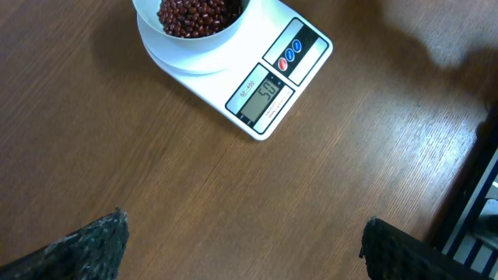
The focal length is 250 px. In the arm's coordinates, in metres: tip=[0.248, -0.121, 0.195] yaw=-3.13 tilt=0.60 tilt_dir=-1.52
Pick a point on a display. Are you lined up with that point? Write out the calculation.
Display: pixel (263, 96)
Spot straight below the gripper: (253, 194)
Gap right in the picture ≈ 0.011 m
Gap up in the picture ≈ 0.115 m
Picture right, in the arm's axes = (cos(yaw), sin(yaw)) = (cos(-3.13), sin(-3.13)) = (-1.000, -0.012)
Picture up, in the arm's axes = (-sin(yaw), cos(yaw)) = (0.012, -1.000)
Move = gap right × picture right + gap up × picture up = 0.011 × (-1.000, -0.012) + 0.115 × (0.012, -1.000) = (-0.010, -0.115) m
Target = tip + move = (0.248, -0.121) + (-0.010, -0.115) = (0.238, -0.236) m
Length of the move = √((-0.010)² + (-0.115)²) = 0.115 m
Lined up (within 0.02 m)? 0.115 ≥ 0.02, so no
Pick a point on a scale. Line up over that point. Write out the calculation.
Scale: pixel (250, 77)
Spot straight below the gripper: (253, 194)
Gap right in the picture ≈ -0.003 m
Gap up in the picture ≈ 0.136 m
Picture right, in the arm's axes = (cos(yaw), sin(yaw)) = (cos(-3.13), sin(-3.13)) = (-1.000, -0.012)
Picture up, in the arm's axes = (-sin(yaw), cos(yaw)) = (0.012, -1.000)
Move = gap right × picture right + gap up × picture up = -0.003 × (-1.000, -0.012) + 0.136 × (0.012, -1.000) = (0.005, -0.136) m
Target = tip + move = (0.248, -0.121) + (0.005, -0.136) = (0.253, -0.257) m
Length of the move = √(0.005² + (-0.136)²) = 0.136 m
Lined up to begin with (within 0.02 m)? 0.136 ≥ 0.02, so no
